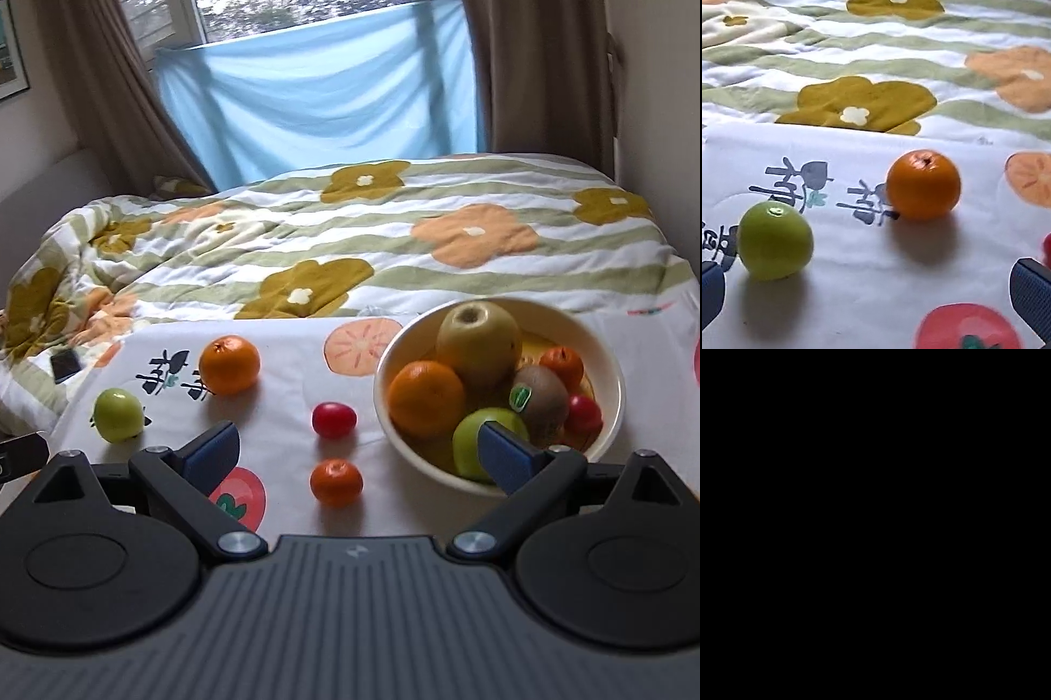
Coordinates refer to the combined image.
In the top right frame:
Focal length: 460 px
depth order the green apple at column 774, row 241 vs the orange at column 924, row 186 - farther ... the orange
the green apple at column 774, row 241 width across ... 2.1 inches
the orange at column 924, row 186 to the green apple at column 774, row 241 straight line ... 4.9 inches
